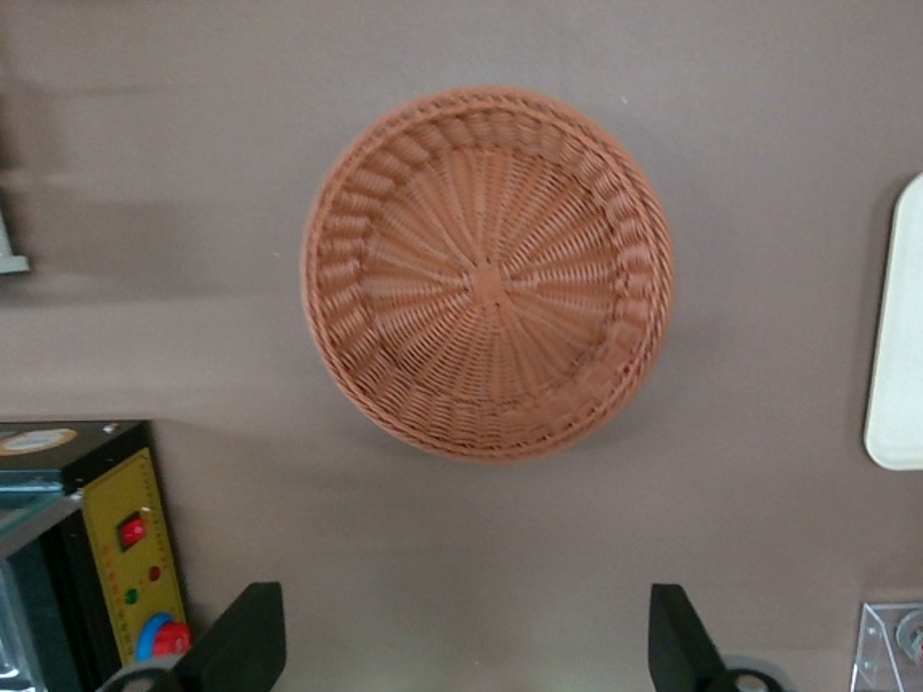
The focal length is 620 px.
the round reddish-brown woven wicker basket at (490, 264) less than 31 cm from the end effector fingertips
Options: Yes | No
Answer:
No
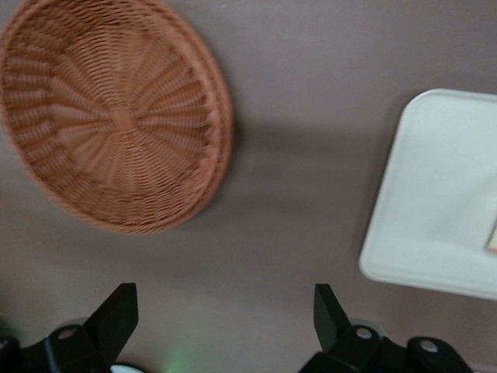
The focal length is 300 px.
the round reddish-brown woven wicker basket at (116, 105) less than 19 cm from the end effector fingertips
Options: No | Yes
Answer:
No
